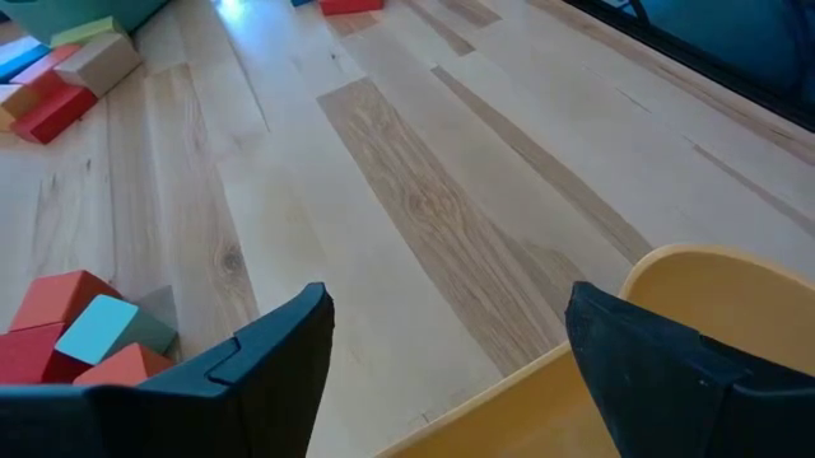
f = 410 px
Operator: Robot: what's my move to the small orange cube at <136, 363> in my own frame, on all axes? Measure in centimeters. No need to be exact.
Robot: 13 cm to the left, 6 cm down and 5 cm forward.
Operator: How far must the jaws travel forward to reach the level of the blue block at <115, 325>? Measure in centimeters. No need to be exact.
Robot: About 7 cm.
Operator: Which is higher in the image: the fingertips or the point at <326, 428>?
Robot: The fingertips.
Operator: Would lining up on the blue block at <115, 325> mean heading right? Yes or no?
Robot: No.
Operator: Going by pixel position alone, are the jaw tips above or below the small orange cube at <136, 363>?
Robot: Above.
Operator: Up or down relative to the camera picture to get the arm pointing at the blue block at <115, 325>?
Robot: Down.
